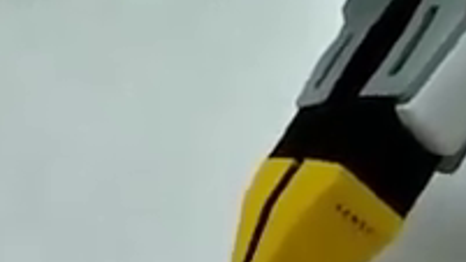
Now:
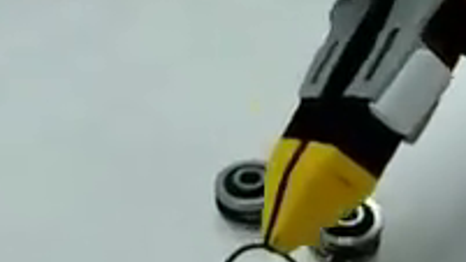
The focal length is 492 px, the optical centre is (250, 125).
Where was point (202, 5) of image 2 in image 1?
[67, 25]
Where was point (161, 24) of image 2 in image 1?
[10, 50]
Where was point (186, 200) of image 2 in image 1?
out of view
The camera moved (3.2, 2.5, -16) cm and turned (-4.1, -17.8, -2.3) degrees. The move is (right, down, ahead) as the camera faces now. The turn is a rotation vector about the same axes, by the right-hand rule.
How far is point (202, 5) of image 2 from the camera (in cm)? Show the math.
In image 1: (67, 25)
Lens distortion: too large to triangulate
Estimated depth ≈ 59.8 cm
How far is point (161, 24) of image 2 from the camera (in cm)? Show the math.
In image 1: (10, 50)
Lens distortion: too large to triangulate
Estimated depth ≈ 55.4 cm
